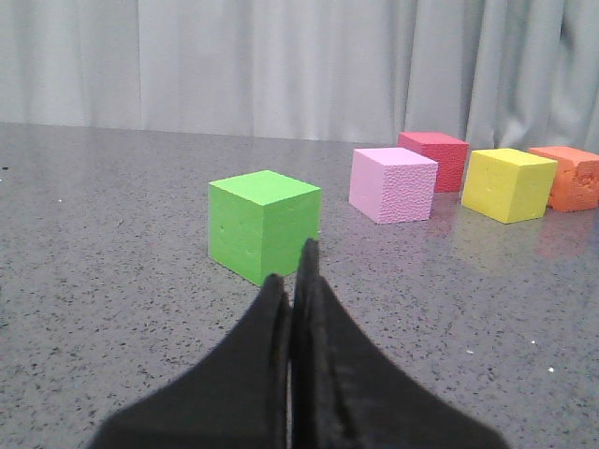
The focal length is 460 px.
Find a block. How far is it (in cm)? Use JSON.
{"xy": [265, 212], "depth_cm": 30.3}
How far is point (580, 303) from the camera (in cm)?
32.9
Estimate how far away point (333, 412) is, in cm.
6.3
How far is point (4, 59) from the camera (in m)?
0.741
